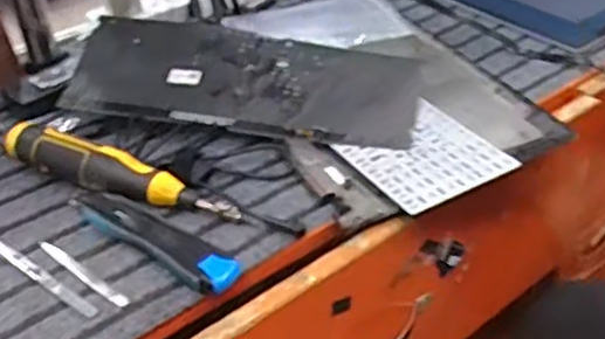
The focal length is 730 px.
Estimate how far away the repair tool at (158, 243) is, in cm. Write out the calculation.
Opposite edges: (82, 194), (231, 285)
Physical span across the line of sight ~ 13.0 cm
Span in pixels = sqrt((231 - 82)**2 + (285 - 194)**2) = 175 px
Distance = focal length * physical span / span in pixels = 730 * 13.0 / 175 = 54.2 cm
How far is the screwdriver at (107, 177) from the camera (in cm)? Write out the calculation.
Opposite edges: (3, 139), (241, 213)
Physical span across the line of sight ~ 20.1 cm
Span in pixels = sqrt((241 - 3)**2 + (213 - 139)**2) = 249 px
Distance = focal length * physical span / span in pixels = 730 * 20.1 / 249 = 58.9 cm
